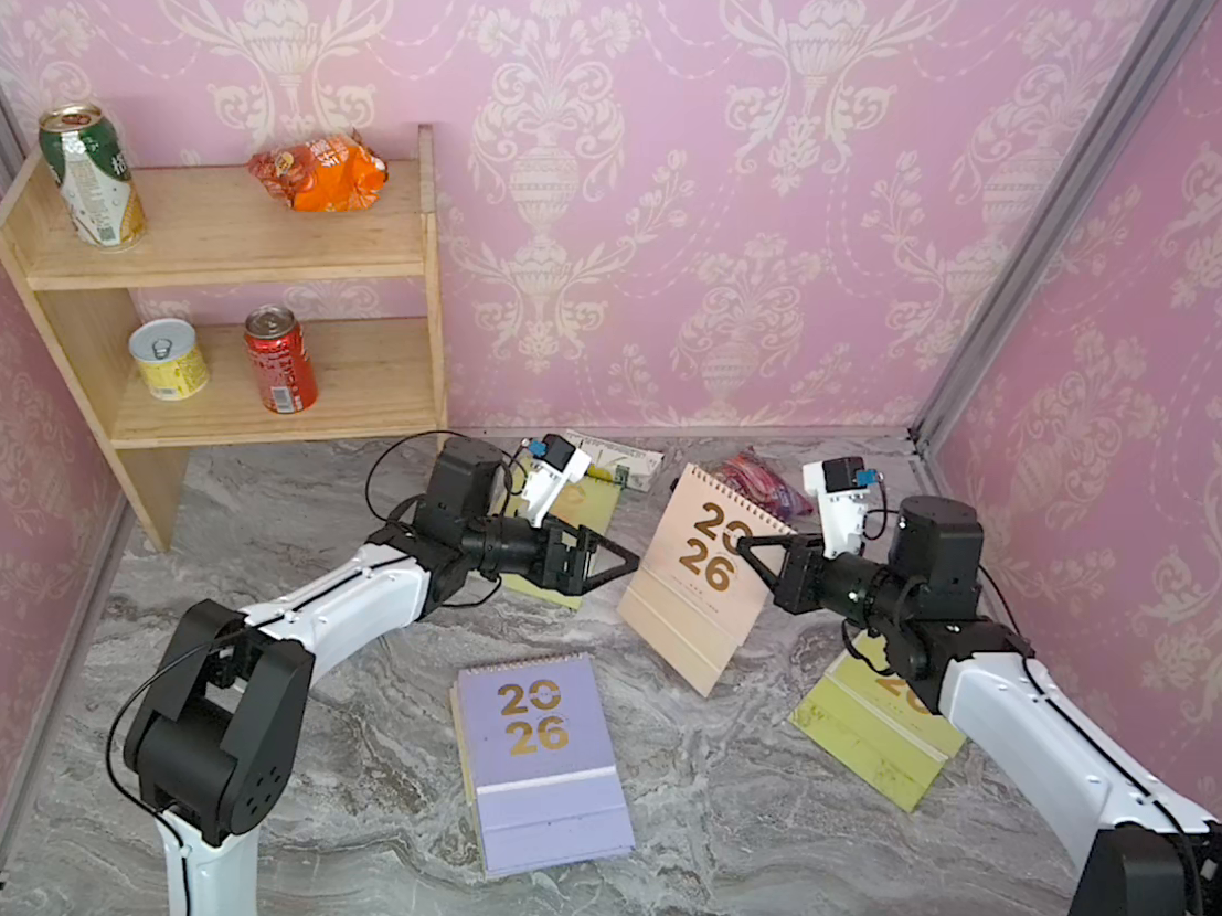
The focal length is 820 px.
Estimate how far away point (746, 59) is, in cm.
84.9
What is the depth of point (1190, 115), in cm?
80.7
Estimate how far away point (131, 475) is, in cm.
97.6
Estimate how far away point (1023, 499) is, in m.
1.057
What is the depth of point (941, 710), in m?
0.620
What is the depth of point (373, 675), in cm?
97.9
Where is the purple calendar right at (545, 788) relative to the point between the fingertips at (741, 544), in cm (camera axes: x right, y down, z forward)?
-20.1, 25.5, 0.8
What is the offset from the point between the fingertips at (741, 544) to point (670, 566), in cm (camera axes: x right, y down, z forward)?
-5.9, 2.7, 6.3
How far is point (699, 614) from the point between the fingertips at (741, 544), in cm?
9.3
